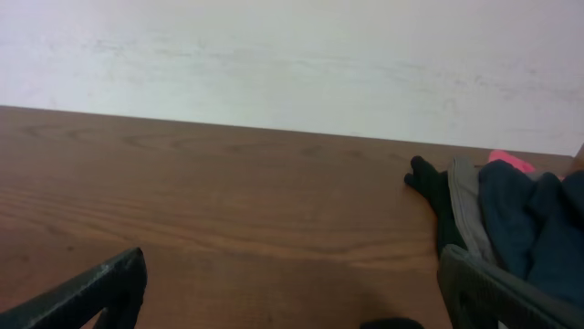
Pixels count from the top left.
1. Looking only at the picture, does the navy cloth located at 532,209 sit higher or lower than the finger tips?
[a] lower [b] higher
b
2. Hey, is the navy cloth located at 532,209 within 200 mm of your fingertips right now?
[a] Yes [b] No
b
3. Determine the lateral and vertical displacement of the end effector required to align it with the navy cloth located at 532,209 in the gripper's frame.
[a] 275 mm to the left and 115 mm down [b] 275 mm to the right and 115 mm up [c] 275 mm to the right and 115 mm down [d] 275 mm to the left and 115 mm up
c
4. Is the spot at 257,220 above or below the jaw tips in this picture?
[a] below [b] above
b
